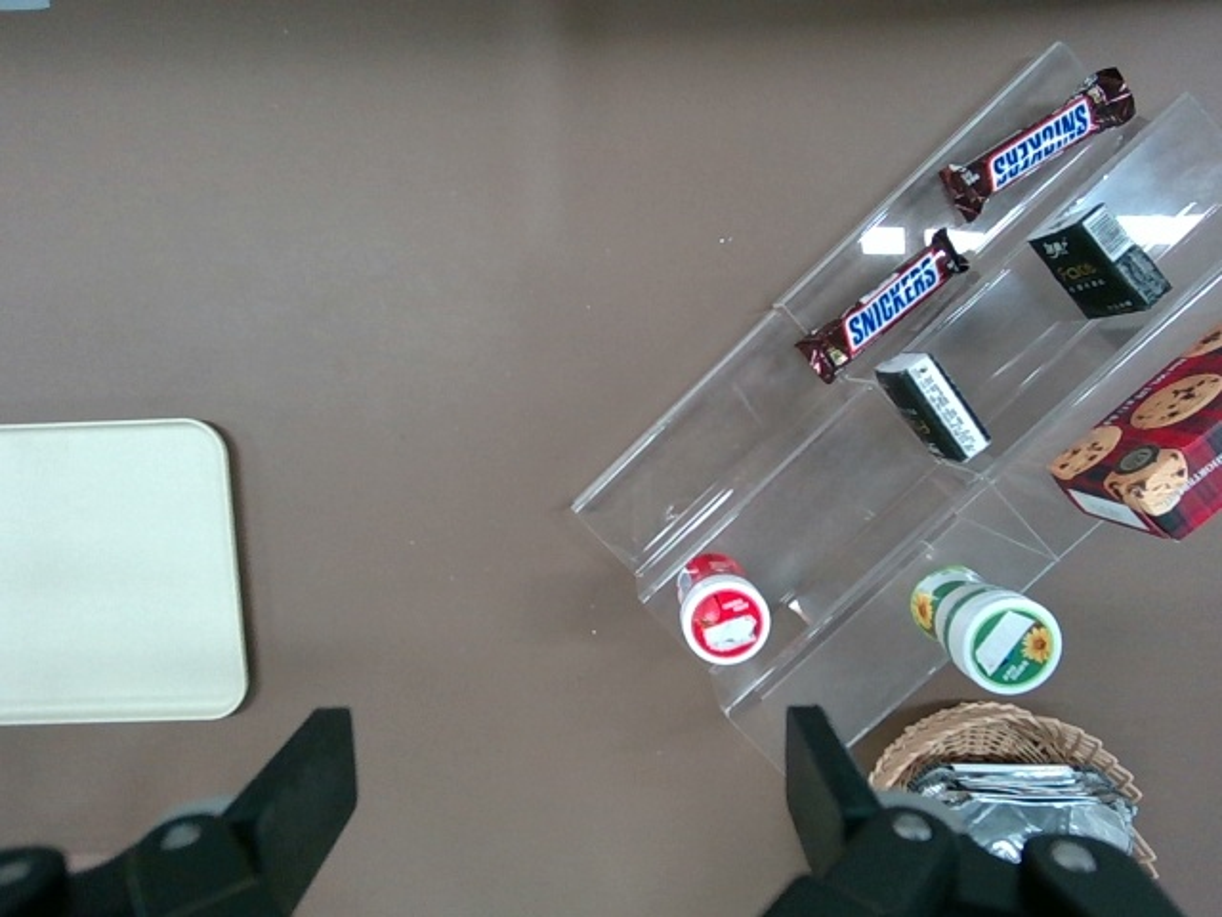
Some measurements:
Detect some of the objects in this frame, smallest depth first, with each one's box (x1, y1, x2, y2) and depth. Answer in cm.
1. white green lidded bottle: [911, 567, 1064, 695]; 38.0 cm
2. small black box: [876, 353, 989, 462]; 45.3 cm
3. chocolate bar: [796, 229, 968, 384]; 52.6 cm
4. clear plastic organizer tray: [575, 46, 1222, 764]; 61.5 cm
5. wicker basket: [869, 703, 1157, 879]; 62.4 cm

